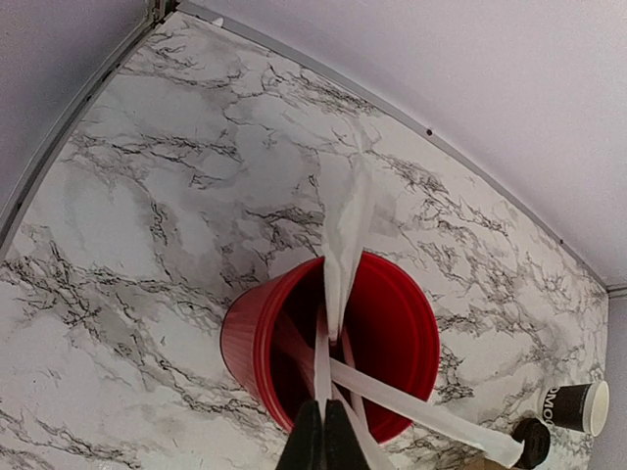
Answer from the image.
Does point (446, 325) lie beyond 6.3 in of the camera? Return JSON. Answer: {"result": true}
Report the point-to-point distance between point (500, 184) and point (583, 360). Answer in inches. A rough figure will do. Return JSON. Answer: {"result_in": 17}
Estimate the camera's range to point (357, 38). Answer in inches. A rough figure will do. Return JSON. Answer: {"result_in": 14}
What's the z-distance of point (196, 278) from the camera? Answer in inches. A rough figure will do. Return JSON. Answer: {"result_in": 11}
Okay, point (211, 75) versus point (500, 184): which one's closer to the camera? Return JSON. Answer: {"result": "point (211, 75)"}
need distance point (446, 325) to point (211, 75)
Answer in inches. A rough figure will do. Return JSON. Answer: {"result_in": 16}
